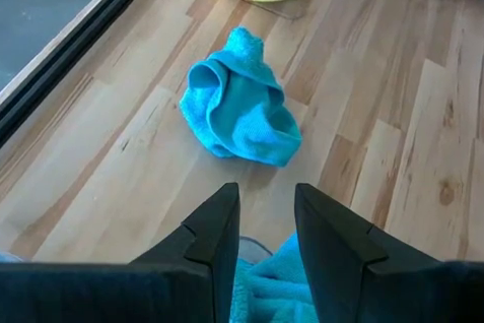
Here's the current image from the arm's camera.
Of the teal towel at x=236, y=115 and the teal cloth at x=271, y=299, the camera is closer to the teal cloth.
